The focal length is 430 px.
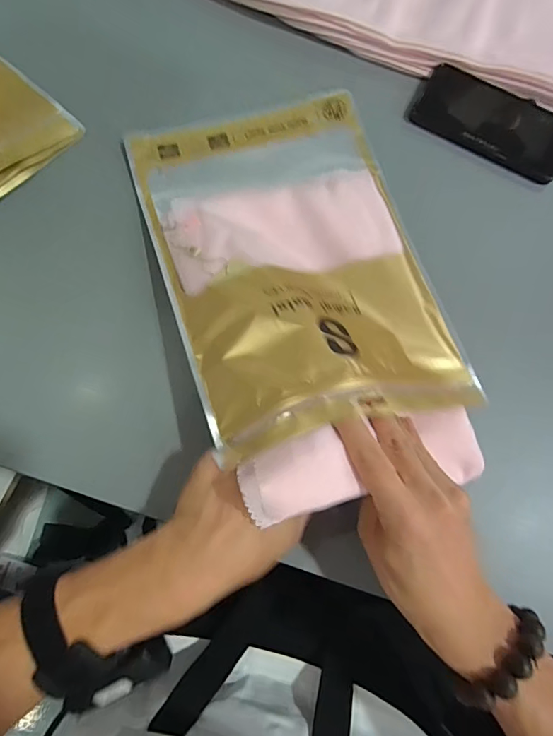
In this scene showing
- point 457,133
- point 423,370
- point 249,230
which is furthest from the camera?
point 457,133

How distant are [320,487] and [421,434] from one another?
0.386ft

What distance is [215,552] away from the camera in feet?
0.926

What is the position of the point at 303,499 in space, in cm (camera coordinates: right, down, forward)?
(1.8, 8.7, 28.7)

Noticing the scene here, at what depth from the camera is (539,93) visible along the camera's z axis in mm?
464

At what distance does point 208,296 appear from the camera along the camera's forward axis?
0.372 metres

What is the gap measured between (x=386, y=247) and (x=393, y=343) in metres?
0.101

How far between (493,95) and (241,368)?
0.415 m

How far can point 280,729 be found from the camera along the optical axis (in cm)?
35.1

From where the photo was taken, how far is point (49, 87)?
591mm

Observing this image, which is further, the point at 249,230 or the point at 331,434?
the point at 249,230

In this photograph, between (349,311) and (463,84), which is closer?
(349,311)

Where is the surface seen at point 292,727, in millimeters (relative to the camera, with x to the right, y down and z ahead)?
(13, 293, 354)

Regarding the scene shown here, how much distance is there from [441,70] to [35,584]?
600 mm

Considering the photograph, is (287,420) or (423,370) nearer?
(287,420)

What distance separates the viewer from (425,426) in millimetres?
360

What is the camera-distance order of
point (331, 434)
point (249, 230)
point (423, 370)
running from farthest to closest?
point (249, 230), point (423, 370), point (331, 434)

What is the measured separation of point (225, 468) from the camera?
1.004 feet

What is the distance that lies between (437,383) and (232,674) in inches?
12.71

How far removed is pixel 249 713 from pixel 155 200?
466mm

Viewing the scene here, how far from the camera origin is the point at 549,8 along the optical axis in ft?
1.633

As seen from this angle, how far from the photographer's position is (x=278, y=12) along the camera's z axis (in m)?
0.505

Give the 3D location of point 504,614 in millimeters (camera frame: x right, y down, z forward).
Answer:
(150, 163, 286)
